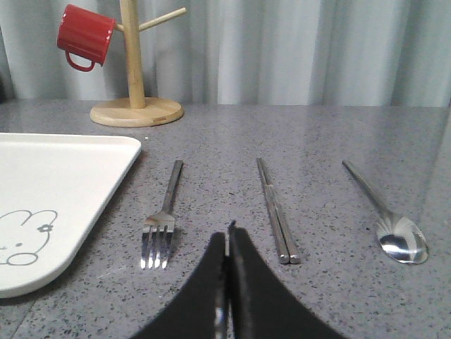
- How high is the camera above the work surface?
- 167 millimetres.
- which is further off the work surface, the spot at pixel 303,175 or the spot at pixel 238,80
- The spot at pixel 238,80.
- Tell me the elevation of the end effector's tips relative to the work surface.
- 91 millimetres.
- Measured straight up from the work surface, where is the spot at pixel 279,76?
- 52 millimetres.
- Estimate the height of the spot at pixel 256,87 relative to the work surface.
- 30 millimetres.
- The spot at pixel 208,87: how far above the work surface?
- 28 millimetres.
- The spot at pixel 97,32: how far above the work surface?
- 130 millimetres.
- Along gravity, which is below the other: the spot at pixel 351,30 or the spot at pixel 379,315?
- The spot at pixel 379,315.
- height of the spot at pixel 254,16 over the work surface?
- 153 millimetres.
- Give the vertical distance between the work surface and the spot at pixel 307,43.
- 112 millimetres.
